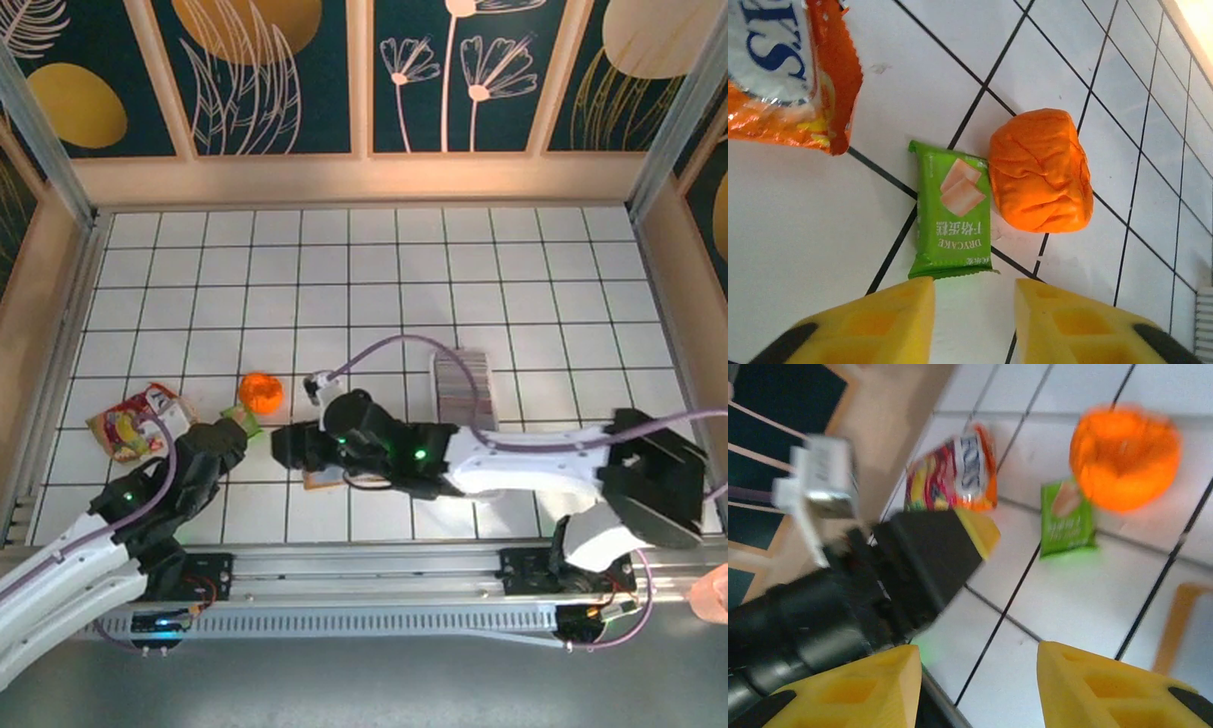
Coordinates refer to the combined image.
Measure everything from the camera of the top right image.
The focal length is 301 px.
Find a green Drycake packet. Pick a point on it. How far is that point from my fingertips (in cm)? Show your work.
Where the fingertips would meet: pixel (973, 293), depth ≈ 9.4 cm
Green Drycake packet: pixel (952, 220), depth ≈ 16.3 cm
Ahead = object depth - fingertip depth = 16.3 - 9.4 = 6.9 cm
Right of the fingertips ≈ -1.1 cm
Down from the fingertips ≈ -1.4 cm
Straight-line distance = √(ahead² + right² + down²) = √(6.9² + (-1.1)² + (-1.4)²) = 7.1 cm
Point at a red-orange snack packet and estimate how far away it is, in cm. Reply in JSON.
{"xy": [789, 68], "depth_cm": 11.0}
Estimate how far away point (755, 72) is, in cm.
10.2
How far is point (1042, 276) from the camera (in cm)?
21.4
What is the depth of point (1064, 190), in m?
0.15
